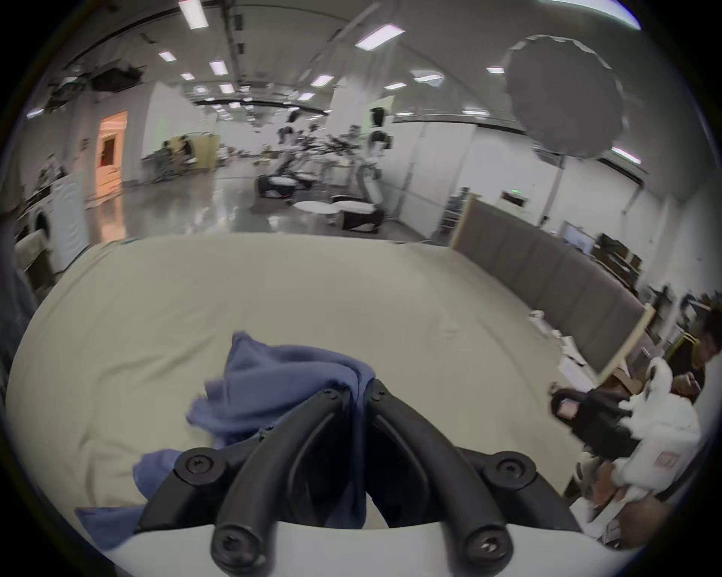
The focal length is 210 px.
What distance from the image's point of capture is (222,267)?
52.6cm

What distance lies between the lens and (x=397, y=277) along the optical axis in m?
0.728

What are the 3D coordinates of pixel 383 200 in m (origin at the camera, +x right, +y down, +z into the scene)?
(0.426, -1.683, 3.808)

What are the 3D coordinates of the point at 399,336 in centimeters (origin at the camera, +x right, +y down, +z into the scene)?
(8.7, 10.7, 47.3)

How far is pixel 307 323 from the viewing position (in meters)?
0.438

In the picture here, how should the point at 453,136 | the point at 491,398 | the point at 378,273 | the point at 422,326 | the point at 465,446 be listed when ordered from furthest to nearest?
1. the point at 453,136
2. the point at 378,273
3. the point at 422,326
4. the point at 491,398
5. the point at 465,446

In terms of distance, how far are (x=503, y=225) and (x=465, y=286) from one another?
0.477 meters

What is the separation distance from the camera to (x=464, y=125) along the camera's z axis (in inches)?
79.96

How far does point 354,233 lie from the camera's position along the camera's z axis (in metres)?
2.519

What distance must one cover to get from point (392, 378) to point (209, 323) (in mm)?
373

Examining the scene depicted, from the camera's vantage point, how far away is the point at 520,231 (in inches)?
33.52

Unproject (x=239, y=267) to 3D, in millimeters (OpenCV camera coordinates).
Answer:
(-348, -64, 548)

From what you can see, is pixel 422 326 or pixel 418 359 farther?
pixel 422 326

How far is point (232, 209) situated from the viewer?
251.2 centimetres

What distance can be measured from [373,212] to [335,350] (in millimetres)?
2313

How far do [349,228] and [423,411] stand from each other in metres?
2.376

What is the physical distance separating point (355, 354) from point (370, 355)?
31mm

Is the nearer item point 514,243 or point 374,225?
point 514,243

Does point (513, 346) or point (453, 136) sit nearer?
point (513, 346)

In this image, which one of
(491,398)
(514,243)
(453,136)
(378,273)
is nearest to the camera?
(491,398)

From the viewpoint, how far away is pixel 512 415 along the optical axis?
32.9 cm

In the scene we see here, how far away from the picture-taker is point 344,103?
422.1 cm

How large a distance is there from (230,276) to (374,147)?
219.7 cm
